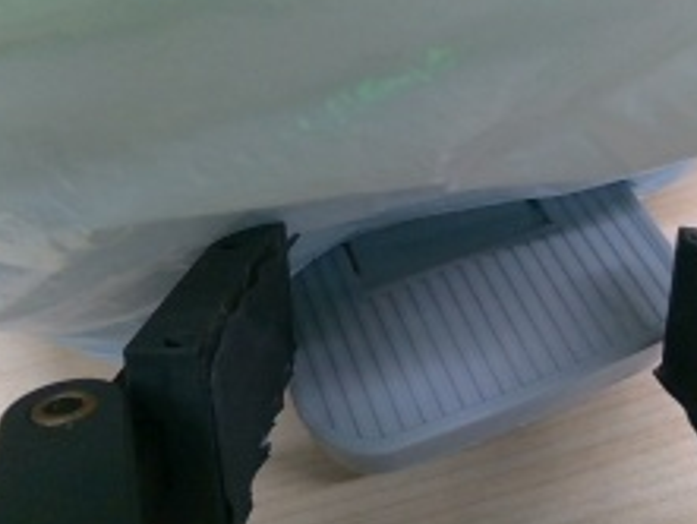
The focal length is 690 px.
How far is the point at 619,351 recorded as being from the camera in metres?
0.10

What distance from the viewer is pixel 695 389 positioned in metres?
0.09

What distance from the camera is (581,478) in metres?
0.13

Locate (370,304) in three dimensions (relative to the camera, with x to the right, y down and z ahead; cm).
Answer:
(0.4, 0.7, 11.7)

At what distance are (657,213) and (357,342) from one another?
9.0 centimetres

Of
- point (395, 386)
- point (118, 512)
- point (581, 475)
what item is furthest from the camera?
point (581, 475)

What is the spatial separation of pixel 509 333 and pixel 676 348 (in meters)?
0.03

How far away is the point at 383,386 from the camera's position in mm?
104

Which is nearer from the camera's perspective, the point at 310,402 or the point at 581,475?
the point at 310,402

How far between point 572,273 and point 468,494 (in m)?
0.05

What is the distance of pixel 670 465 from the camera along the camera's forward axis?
0.13 m

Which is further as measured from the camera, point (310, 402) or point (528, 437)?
point (528, 437)

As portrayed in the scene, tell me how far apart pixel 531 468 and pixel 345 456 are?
0.149ft

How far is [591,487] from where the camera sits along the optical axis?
0.13 metres

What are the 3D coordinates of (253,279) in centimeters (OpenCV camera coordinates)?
(-1.1, 0.2, 8.6)

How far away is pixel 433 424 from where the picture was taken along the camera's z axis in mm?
100

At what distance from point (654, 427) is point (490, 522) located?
38 mm

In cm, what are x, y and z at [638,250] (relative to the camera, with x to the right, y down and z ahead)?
(5.3, -0.2, 12.1)

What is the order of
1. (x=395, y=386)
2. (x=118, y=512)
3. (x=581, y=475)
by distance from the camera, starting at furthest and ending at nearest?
(x=581, y=475), (x=395, y=386), (x=118, y=512)

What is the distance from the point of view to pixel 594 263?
11.9 centimetres

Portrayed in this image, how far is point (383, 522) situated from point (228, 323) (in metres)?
0.07

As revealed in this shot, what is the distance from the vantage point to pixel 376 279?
12.1 centimetres
